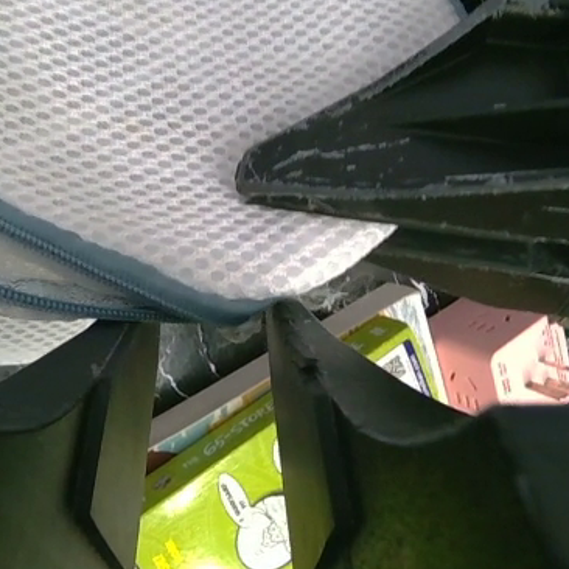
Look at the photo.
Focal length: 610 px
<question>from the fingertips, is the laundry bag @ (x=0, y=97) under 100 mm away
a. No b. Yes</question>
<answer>b. Yes</answer>
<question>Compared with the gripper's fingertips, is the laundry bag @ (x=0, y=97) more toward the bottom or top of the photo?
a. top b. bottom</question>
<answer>a. top</answer>
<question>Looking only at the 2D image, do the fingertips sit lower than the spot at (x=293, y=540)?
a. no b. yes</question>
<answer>a. no</answer>
